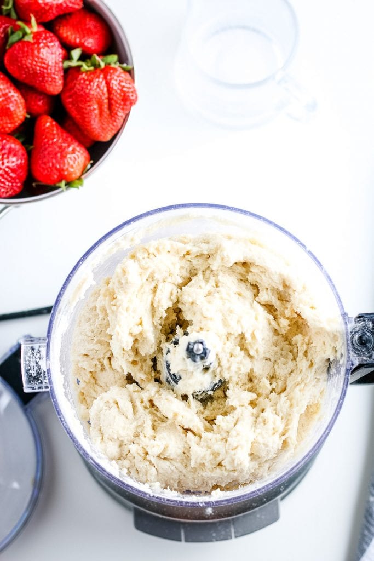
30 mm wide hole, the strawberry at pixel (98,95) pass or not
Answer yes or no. no
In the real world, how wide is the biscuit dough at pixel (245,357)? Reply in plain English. I'd put it at 169 mm.
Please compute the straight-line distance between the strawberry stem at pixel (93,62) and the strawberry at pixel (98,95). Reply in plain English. ~26 mm
